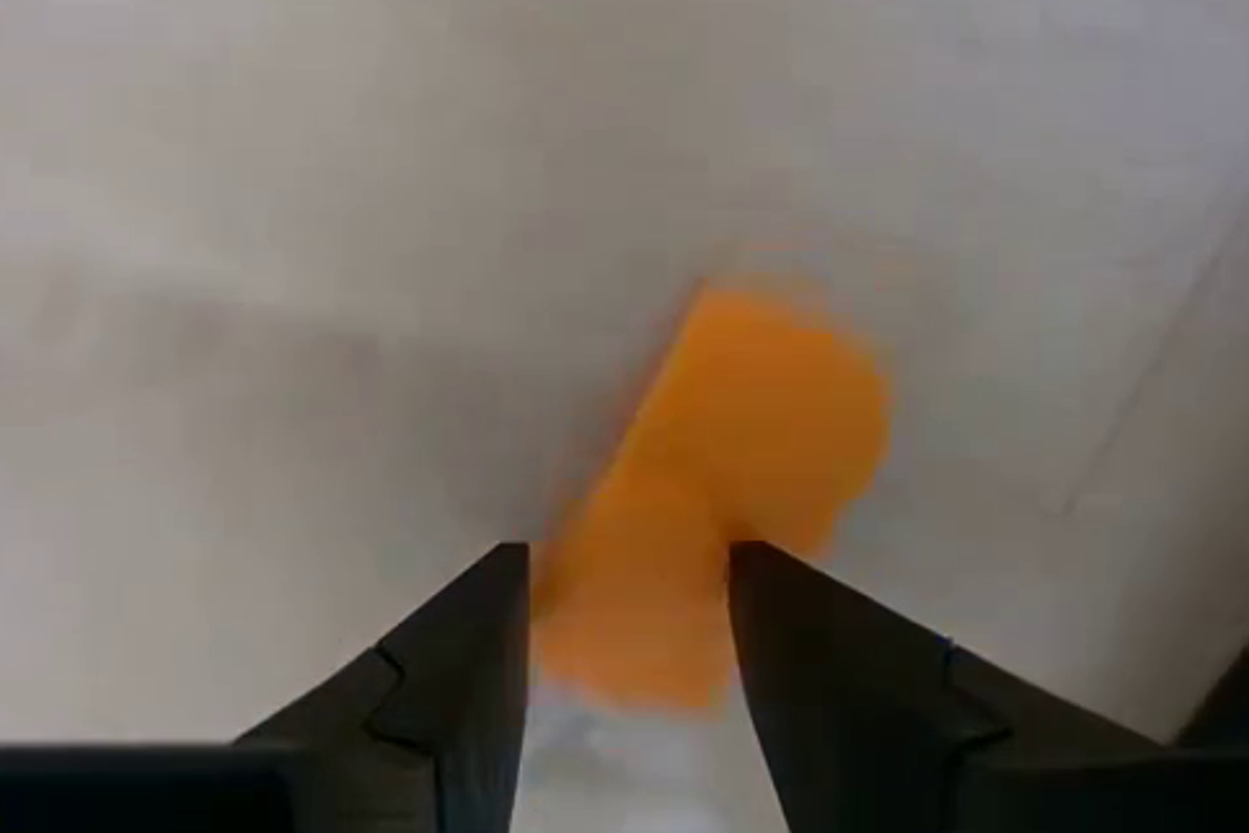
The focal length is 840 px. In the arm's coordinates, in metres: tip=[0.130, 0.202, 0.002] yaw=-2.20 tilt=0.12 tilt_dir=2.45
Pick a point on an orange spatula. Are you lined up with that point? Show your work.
Orange spatula: pixel (753, 443)
Going straight down, the gripper lands at: (624, 547)
Error right in the image ≈ 0.016 m
Error up in the image ≈ 0.015 m
Image right, in the arm's axes = (cos(yaw), sin(yaw)) = (cos(-2.20), sin(-2.20)) = (-0.589, -0.808)
Image up, in the arm's axes = (-sin(yaw), cos(yaw)) = (0.808, -0.589)
Move = error right * image right + error up * image up = 0.016 * (-0.589, -0.808) + 0.015 * (0.808, -0.589) = (0.003, -0.022) m
New position = tip + move = (0.130, 0.202) + (0.003, -0.022) = (0.133, 0.180) m
Length of the move = sqrt(0.003^2 + (-0.022)^2) = 0.022 m
Lined up (within 0.02 m)? 0.022 >= 0.02, so no
